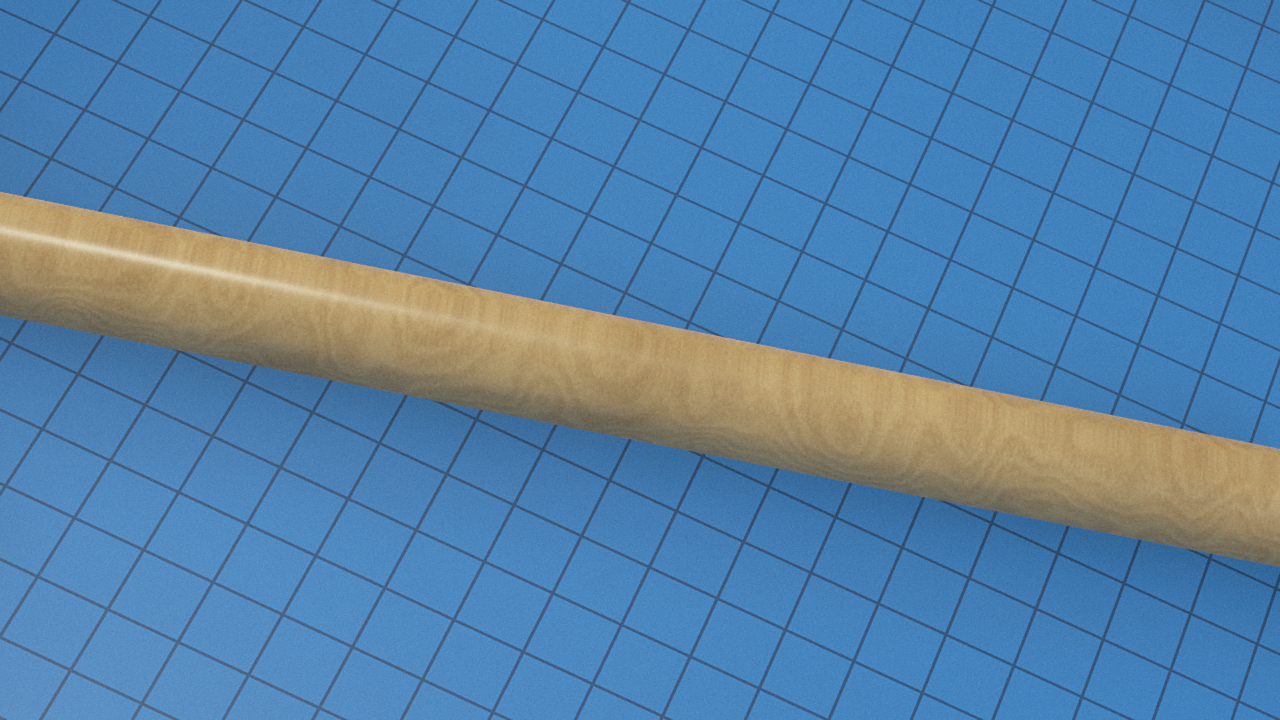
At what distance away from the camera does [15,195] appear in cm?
65.6

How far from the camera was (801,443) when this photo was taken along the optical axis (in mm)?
664

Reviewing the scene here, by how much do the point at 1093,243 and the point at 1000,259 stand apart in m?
0.024

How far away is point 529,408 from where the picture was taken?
0.661 metres

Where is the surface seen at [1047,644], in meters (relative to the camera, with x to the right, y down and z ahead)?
(0.085, 0.059, 0.670)

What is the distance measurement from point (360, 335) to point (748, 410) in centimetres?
8.1

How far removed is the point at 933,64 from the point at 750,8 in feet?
0.147

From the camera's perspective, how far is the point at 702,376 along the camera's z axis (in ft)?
2.166

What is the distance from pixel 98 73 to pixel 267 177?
4.5cm

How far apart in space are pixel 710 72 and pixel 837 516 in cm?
11.9

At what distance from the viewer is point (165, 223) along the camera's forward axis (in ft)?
2.250

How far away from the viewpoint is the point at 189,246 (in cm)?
65.2

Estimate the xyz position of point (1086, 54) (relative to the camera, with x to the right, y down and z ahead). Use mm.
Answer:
(106, -72, 765)

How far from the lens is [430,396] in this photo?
0.663 meters

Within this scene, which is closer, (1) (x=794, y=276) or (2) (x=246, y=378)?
(2) (x=246, y=378)

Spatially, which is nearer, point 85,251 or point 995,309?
point 85,251

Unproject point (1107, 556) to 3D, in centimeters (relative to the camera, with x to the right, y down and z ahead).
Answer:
(9.9, 4.2, 68.6)

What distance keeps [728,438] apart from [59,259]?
0.140 metres

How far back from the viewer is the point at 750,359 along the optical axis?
0.664 m

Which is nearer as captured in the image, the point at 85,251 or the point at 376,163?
the point at 85,251

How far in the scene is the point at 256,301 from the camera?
0.650 metres
